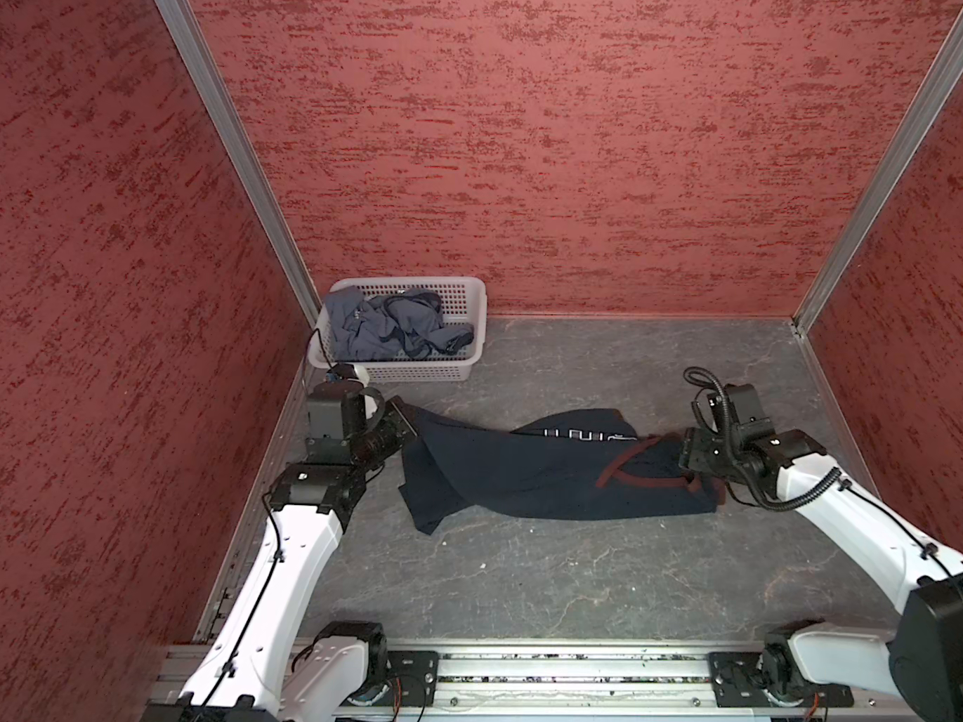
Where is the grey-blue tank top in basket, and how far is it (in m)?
(361, 324), 1.108 m
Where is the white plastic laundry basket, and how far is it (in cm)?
(463, 300), 120.4 cm
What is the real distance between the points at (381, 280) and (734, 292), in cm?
83.0
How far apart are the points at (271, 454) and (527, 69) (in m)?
0.88
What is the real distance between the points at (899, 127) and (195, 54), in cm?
120.1
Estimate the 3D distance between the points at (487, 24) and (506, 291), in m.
0.55
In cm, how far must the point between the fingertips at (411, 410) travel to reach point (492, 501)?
23.9
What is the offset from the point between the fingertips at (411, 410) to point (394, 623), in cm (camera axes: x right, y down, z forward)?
-2.6, 33.6, -0.3
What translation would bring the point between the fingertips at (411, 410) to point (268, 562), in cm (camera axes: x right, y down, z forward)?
-5.0, 11.4, -33.2
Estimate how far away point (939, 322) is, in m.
0.86
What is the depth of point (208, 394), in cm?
86.6
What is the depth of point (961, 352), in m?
0.82
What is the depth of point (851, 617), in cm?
81.5
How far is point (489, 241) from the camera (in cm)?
110.5
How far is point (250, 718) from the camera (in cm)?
38.1
